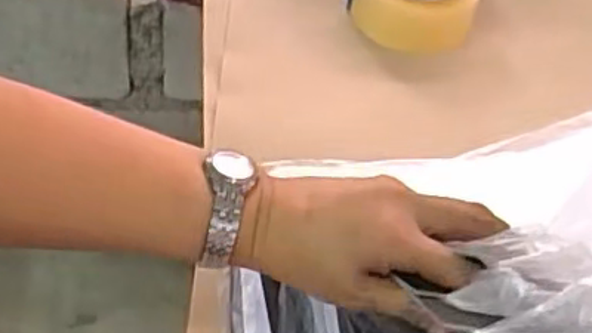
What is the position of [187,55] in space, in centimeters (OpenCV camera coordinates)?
(-16.4, -16.5, 125.2)

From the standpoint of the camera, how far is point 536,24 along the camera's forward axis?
0.852 metres

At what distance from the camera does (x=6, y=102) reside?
38.4 centimetres

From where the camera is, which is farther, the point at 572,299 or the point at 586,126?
the point at 586,126

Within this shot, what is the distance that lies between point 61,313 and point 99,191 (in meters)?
1.042

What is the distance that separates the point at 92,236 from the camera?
0.403m

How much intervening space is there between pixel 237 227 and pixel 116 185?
0.064 m

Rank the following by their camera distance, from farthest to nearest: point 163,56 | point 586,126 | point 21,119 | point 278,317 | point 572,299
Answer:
point 163,56 → point 586,126 → point 278,317 → point 21,119 → point 572,299

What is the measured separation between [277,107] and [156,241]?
14.28 inches

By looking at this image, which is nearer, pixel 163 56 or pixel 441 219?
pixel 441 219

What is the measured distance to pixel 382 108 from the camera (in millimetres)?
762

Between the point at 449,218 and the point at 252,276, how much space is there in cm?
21.4

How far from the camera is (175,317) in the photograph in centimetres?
139.2

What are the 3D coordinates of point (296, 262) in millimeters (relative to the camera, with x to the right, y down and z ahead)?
(0, 48, 412)

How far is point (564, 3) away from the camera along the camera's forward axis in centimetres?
89.1

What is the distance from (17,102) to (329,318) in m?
0.270

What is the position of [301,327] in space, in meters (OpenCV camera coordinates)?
(0.003, 0.110, 0.557)

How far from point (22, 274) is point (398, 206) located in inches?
46.12

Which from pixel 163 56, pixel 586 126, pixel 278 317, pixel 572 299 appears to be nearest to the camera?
pixel 572 299

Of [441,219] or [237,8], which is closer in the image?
[441,219]

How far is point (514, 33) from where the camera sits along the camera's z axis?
0.836 metres

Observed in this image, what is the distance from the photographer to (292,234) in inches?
16.20

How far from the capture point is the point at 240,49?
0.779 metres
